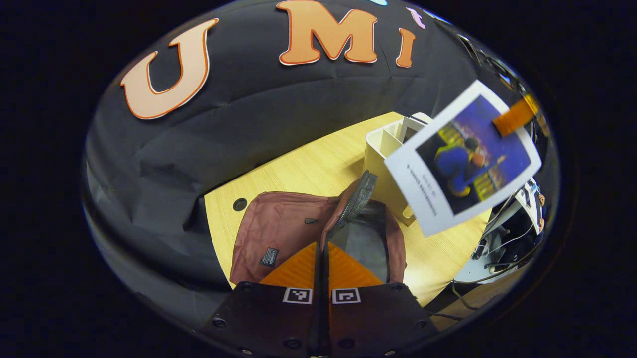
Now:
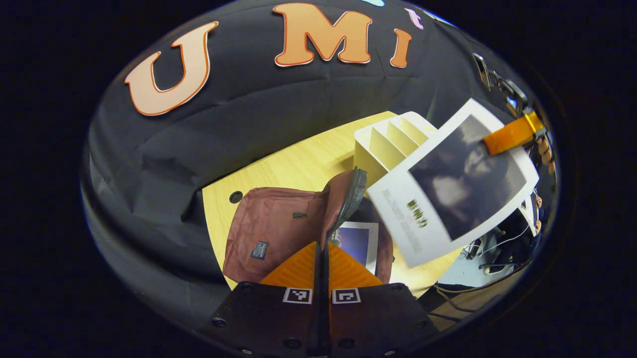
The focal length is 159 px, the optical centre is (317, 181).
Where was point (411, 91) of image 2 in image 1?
[416, 91]
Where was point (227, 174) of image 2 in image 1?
[229, 180]
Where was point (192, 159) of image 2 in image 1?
[192, 165]
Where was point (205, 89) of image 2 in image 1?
[205, 90]
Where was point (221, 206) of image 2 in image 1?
[224, 214]
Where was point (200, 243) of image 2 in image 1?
[204, 252]
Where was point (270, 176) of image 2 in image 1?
[276, 182]
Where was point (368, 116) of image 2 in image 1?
[373, 117]
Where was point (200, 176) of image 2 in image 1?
[202, 183]
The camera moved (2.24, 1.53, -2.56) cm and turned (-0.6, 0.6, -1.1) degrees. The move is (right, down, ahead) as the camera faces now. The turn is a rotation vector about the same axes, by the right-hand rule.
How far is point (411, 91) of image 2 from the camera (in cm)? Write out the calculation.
Match in image 1: (416, 91)
Lens distortion: too large to triangulate
Estimated depth ≈ 74.2 cm
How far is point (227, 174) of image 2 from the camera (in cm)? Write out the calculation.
Match in image 1: (229, 180)
Lens distortion: too large to triangulate
Estimated depth ≈ 59.4 cm
